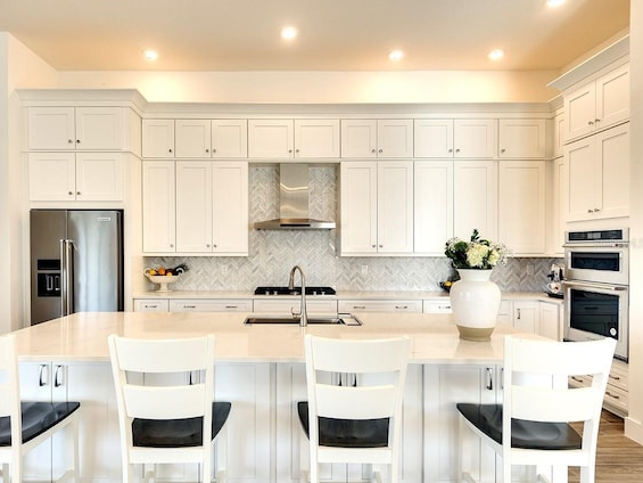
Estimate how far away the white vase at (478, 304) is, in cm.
213.5
